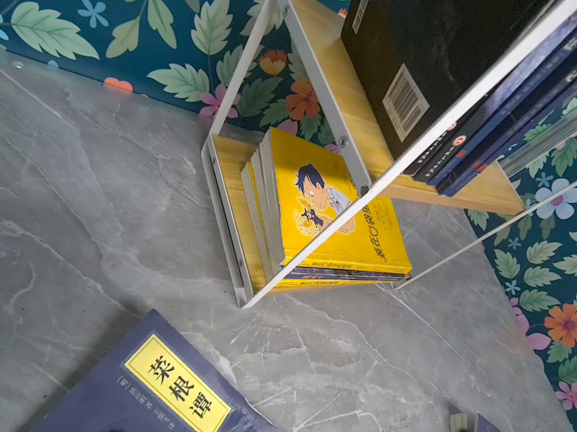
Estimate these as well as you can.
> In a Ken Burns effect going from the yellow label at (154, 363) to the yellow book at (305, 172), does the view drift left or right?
Right.
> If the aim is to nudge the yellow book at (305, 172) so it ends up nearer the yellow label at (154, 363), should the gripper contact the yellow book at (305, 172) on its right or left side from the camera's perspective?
Right.
